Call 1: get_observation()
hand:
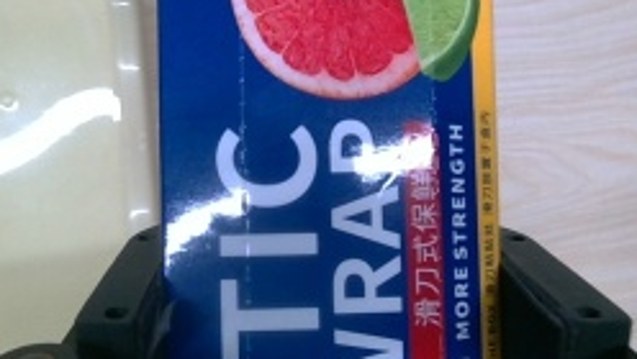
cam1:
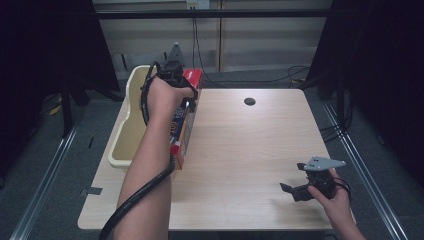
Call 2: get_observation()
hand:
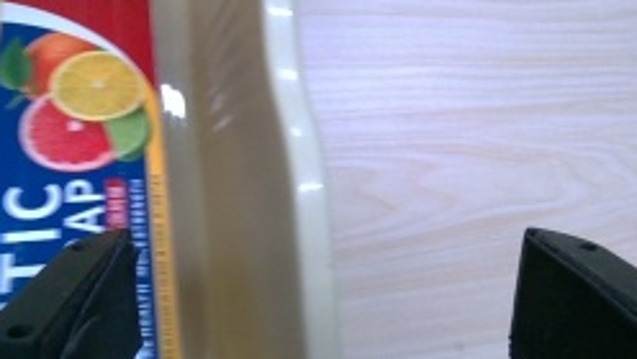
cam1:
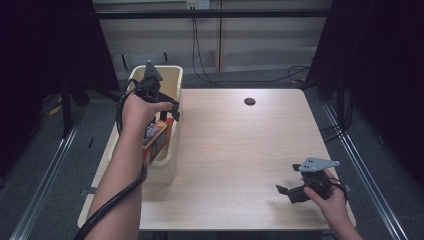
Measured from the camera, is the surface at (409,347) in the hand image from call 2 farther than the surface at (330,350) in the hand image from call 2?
yes
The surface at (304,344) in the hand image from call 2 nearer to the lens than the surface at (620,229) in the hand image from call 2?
yes
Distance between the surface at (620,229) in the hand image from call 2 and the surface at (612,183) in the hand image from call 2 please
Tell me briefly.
About 3.1 cm, straight-line.
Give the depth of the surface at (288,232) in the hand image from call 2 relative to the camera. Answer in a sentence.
I'd estimate 14.7 cm.
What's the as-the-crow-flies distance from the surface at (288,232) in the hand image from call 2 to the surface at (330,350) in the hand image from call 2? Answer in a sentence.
It comes to 3.3 cm.
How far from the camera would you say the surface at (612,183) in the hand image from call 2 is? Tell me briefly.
37.3 cm.
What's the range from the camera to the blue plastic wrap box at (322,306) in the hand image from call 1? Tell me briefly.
Maybe 8.2 cm.
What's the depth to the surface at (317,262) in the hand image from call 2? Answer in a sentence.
That's 14.4 cm.
